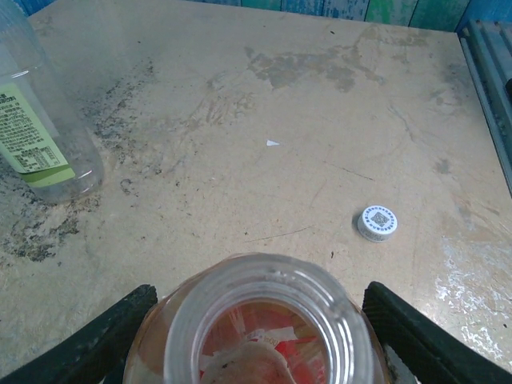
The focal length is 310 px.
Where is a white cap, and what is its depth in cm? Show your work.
Pixel: (378, 223)
Endpoints: (361, 216), (392, 231)
Apparent size = √((392 - 361)² + (231 - 216)²) = 34 px
Actual size ≈ 2.7 cm
Depth = focal length × actual size / apparent size = 310 × 2.7 / 34 = 24.6 cm
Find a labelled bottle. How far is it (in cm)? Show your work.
Pixel: (262, 318)
Endpoints: (145, 318), (365, 318)
Apparent size = 365 - 145 = 220 px
Actual size ≈ 5.5 cm
Depth = focal length × actual size / apparent size = 310 × 5.5 / 220 = 7.8 cm
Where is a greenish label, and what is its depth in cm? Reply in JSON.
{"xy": [29, 148], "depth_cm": 22.5}
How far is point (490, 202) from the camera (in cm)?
28.6
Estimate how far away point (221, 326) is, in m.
0.073
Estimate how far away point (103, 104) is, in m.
0.374
